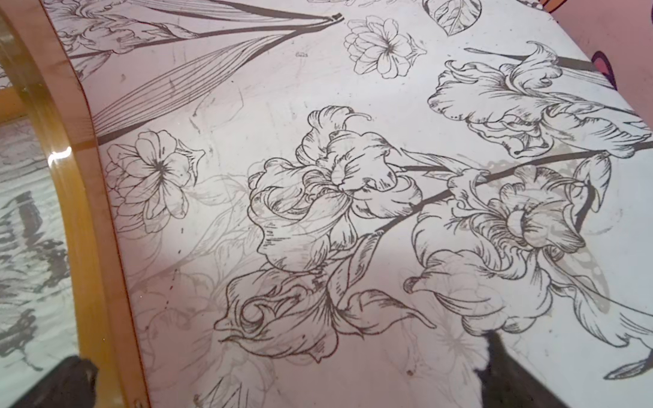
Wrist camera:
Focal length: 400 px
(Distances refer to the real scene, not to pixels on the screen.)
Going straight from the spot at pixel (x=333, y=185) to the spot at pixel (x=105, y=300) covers 12 centimeters.
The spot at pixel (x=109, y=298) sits 15 centimeters from the camera.
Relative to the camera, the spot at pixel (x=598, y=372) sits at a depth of 18 centimeters.
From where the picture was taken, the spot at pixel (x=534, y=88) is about 27 centimeters away.
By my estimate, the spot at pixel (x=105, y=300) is 14 centimeters from the camera.
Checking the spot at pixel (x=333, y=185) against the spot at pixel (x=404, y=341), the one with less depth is the spot at pixel (x=404, y=341).
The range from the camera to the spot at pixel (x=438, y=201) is 22 centimeters.
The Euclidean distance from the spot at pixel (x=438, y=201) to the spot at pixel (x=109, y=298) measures 16 centimeters.
